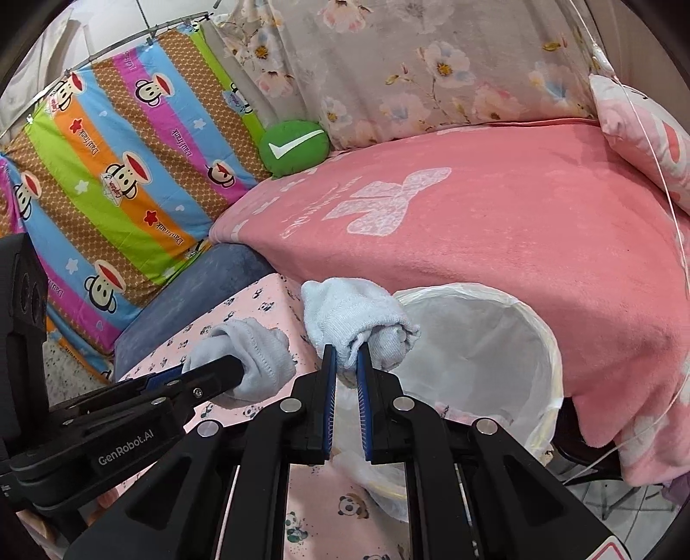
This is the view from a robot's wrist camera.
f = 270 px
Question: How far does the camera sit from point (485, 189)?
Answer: Point (485, 189) sits about 393 millimetres away.

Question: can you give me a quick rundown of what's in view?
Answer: A black gripper is in front of a round bin with a white liner, with a bundled pale grey cloth at its jaw tips. A second black gripper on the left is by another grey cloth bundle, over a pink surface with a panda print. Behind them are a large pink blanket with a butterfly design, a floral curtain and a striped monkey-print fabric.

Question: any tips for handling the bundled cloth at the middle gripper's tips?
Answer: Pinch it firmly through the thick folded part so it doesn't unroll or slip out, and keep it clear of the bin liner's edge.

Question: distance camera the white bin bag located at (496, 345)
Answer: Approximately 303 millimetres.

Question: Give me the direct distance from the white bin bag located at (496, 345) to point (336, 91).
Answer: Just about 1075 millimetres.

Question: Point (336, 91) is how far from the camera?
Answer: About 870 millimetres from the camera.

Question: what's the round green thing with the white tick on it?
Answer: It looks like a small cushion.

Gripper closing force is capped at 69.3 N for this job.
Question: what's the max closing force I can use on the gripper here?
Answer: The closing force is capped at 69.3 N.

